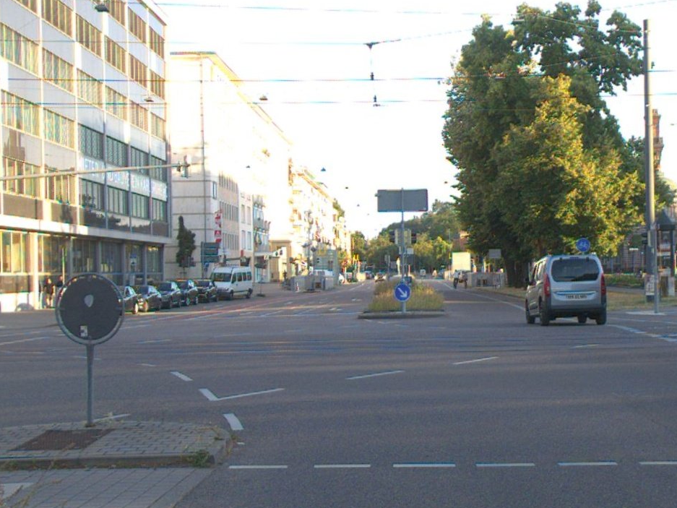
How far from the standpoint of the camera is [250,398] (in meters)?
15.1

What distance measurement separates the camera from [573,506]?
793cm

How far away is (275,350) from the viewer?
24206mm

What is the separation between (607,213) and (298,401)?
46.9 metres

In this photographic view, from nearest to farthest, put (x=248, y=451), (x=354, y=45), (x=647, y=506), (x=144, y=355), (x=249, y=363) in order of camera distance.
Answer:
(x=647, y=506)
(x=248, y=451)
(x=249, y=363)
(x=354, y=45)
(x=144, y=355)

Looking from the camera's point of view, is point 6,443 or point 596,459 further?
point 6,443

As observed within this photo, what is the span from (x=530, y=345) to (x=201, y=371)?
756cm

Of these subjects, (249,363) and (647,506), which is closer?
(647,506)

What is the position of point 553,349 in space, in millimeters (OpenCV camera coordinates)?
(4147, 1751, 22242)

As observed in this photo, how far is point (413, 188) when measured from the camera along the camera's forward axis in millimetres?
46128

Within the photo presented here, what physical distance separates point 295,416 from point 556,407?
10.1 ft

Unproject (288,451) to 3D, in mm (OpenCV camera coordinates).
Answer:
(-446, 1692, 10511)

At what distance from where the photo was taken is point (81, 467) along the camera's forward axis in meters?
9.87

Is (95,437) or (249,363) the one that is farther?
(249,363)

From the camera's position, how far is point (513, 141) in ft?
201

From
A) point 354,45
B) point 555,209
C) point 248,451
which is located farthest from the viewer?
point 555,209

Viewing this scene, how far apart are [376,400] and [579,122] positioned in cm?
5073

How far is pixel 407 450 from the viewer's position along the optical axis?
1064cm

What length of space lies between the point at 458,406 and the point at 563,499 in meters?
5.78

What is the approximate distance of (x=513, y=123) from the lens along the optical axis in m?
68.6

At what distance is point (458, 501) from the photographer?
823 centimetres

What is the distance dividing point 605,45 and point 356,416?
183 ft

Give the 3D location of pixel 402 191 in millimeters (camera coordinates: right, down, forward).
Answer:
(2510, -2369, 46155)
